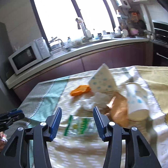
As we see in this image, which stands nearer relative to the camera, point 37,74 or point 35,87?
point 35,87

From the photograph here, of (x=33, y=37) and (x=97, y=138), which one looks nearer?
(x=97, y=138)

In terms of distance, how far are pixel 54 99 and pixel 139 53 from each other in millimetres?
1329

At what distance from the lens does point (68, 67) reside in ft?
2.223

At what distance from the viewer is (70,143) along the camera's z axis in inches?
5.65

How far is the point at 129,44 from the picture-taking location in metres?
0.814

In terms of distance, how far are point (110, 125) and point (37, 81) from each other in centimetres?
70.0

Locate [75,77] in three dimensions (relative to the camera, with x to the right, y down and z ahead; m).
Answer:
(-0.040, -0.035, 0.400)

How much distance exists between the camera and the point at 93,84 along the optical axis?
0.246m

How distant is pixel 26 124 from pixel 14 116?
82mm

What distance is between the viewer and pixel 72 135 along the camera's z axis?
16.3 centimetres

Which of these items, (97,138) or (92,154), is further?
(97,138)

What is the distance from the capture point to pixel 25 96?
2.036 ft

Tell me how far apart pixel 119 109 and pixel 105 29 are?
167.6 cm

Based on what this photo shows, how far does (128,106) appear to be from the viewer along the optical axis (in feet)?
0.510

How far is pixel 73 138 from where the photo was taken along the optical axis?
0.157m

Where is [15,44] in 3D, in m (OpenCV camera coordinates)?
(-0.994, -0.622, 0.738)
